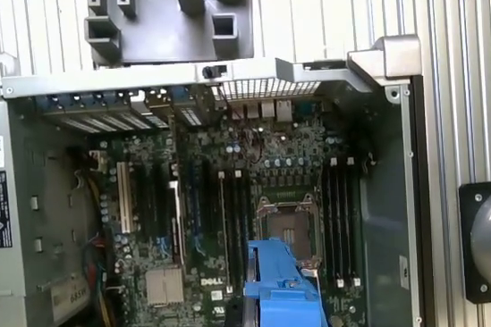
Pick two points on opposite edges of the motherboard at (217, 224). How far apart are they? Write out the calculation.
Actual size ~ 31.8 cm
Endpoints: (105, 231), (358, 216)
Size in pixels = sqrt((358 - 105)**2 + (231 - 216)**2) = 253 px
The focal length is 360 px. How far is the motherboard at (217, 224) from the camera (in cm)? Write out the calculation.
Depth = focal length * actual size / size in pixels = 360 * 31.8 / 253 = 45.2 cm
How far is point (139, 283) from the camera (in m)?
0.448
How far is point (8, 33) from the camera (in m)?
0.445
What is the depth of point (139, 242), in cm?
44.5
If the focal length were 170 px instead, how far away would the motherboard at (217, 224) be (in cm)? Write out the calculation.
Depth = focal length * actual size / size in pixels = 170 * 31.8 / 253 = 21.4 cm
